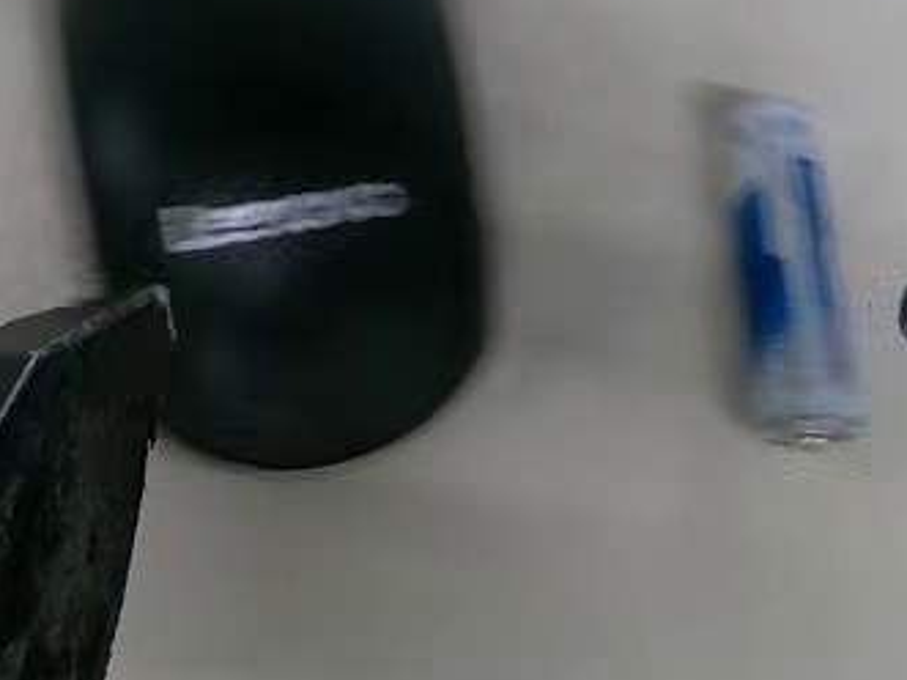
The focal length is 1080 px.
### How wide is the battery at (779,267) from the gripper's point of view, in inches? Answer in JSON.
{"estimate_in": 0.6}

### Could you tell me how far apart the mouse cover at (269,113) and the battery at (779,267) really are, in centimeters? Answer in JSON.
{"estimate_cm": 7.6}

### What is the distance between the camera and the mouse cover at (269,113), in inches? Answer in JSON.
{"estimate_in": 5.3}

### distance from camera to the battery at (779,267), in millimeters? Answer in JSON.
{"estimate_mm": 156}

